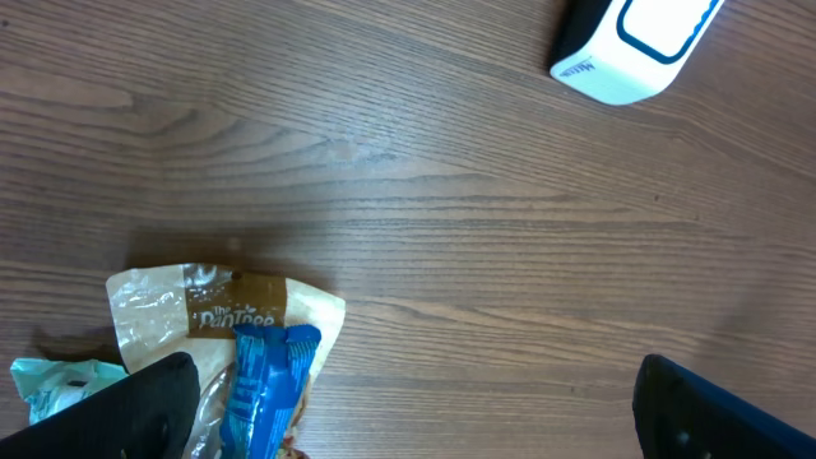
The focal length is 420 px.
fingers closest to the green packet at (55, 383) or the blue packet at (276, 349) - the blue packet
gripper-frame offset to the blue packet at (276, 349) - 8.7 cm to the left, 11.7 cm down, 13.7 cm forward
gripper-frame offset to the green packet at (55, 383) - 22.4 cm to the left, 12.9 cm down, 11.9 cm forward
